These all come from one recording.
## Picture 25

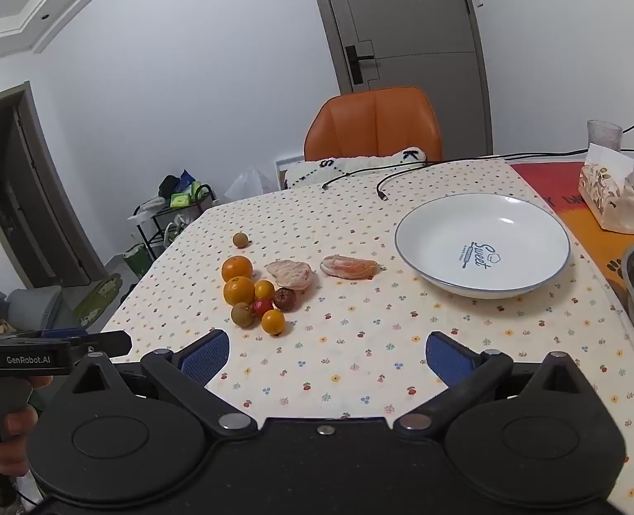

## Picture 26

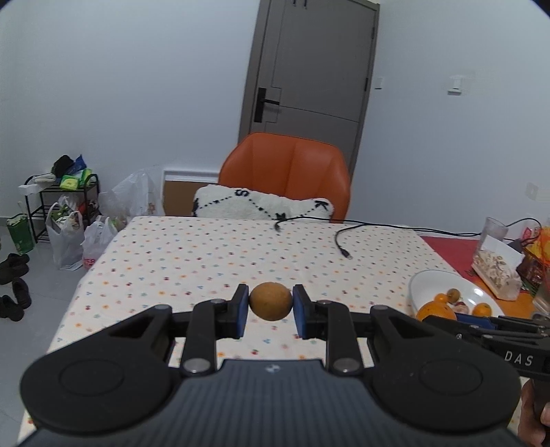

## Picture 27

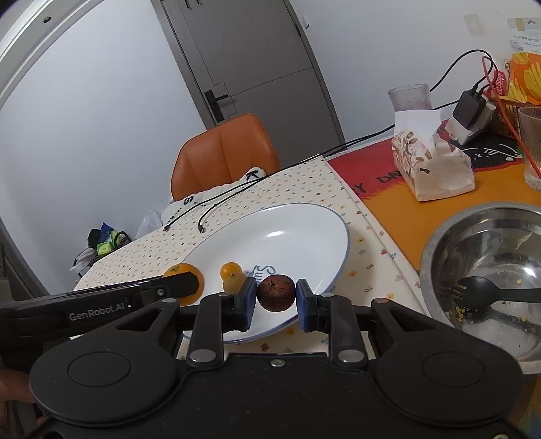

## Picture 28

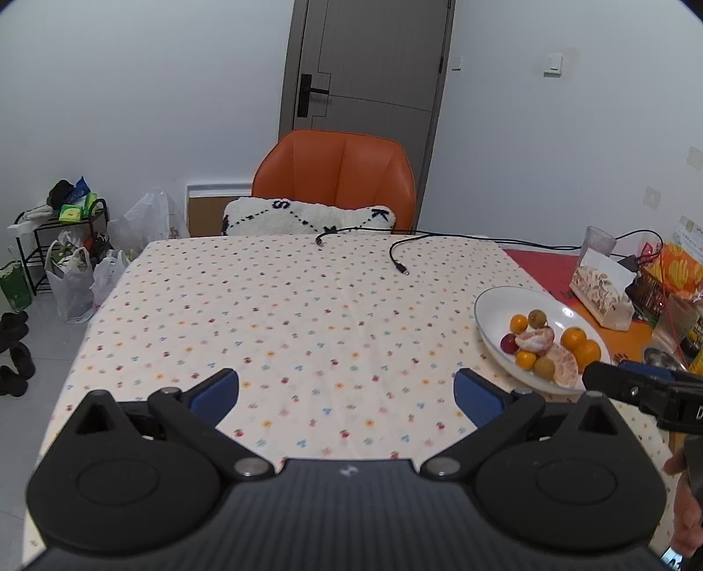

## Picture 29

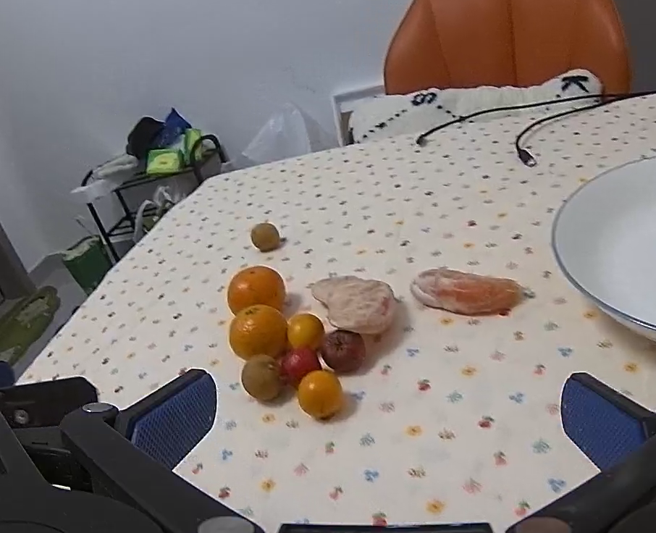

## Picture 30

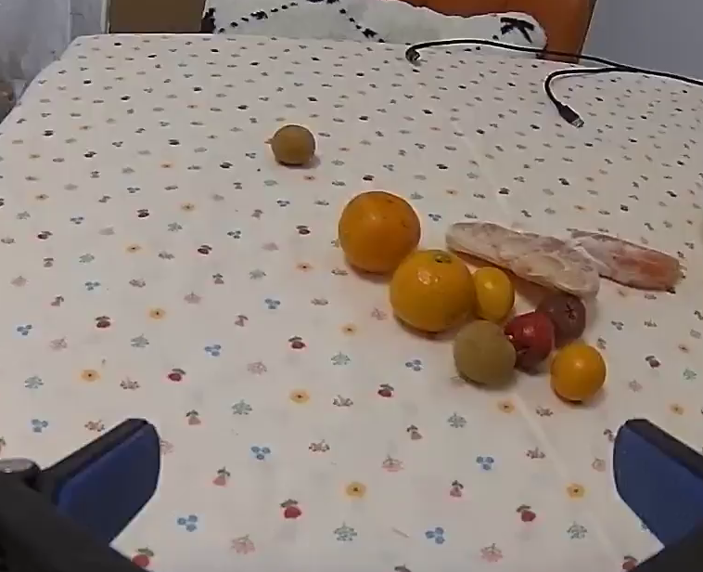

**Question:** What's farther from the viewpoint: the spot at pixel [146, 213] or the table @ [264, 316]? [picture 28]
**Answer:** spot at pixel [146, 213]

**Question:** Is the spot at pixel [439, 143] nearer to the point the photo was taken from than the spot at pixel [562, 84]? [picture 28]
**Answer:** No.

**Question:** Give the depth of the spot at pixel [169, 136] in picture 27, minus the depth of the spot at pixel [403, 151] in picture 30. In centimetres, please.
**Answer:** 114.6

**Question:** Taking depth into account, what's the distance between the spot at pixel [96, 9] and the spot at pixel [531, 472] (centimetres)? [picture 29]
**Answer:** 230.7

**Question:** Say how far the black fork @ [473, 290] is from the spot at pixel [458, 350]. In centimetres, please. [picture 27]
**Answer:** 14.0

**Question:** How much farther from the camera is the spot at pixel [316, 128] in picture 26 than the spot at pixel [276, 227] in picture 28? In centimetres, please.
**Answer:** 83.5

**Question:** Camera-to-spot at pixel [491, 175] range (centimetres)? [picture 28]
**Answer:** 130.2

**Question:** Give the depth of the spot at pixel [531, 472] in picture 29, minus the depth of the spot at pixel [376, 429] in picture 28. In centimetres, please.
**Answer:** -4.5

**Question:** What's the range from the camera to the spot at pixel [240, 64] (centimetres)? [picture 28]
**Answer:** 127.6

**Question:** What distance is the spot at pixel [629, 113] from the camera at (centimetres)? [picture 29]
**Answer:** 51.7

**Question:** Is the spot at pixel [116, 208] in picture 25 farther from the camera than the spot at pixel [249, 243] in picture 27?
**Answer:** Yes.

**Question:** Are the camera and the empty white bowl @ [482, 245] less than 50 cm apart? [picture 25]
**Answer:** Yes.

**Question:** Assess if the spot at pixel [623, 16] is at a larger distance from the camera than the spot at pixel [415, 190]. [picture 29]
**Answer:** Yes.

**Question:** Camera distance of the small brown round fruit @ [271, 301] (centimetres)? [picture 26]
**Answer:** 13.0

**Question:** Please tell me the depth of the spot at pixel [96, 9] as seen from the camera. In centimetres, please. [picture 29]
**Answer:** 191.7

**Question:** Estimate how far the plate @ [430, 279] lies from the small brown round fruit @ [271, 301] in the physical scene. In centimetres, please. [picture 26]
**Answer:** 37.3

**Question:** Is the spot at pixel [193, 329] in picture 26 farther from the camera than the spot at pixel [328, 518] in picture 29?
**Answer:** No.

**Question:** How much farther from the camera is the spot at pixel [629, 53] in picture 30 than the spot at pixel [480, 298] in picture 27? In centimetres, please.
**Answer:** 154.7

